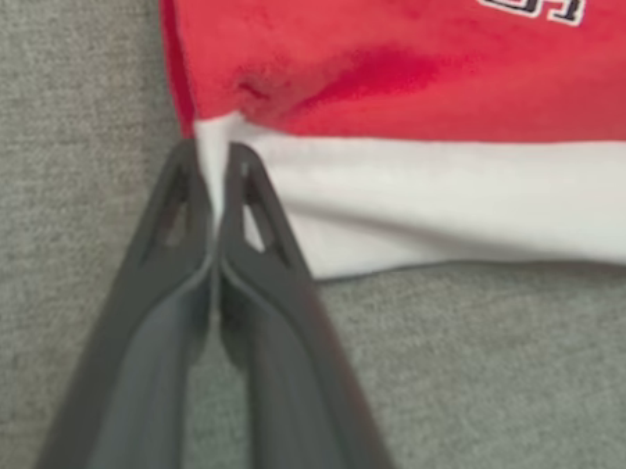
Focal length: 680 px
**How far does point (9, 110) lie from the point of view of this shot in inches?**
About 3.8 inches.

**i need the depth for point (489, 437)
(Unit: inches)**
About 4.8 inches.

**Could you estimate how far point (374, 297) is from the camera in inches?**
About 4.7 inches.

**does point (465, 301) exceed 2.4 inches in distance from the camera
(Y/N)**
Y.

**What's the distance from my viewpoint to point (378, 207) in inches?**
About 4.6 inches.

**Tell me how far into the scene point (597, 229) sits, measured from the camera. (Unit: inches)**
About 5.3 inches.

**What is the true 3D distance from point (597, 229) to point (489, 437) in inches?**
About 1.7 inches.

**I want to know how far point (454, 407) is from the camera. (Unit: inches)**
About 4.7 inches.

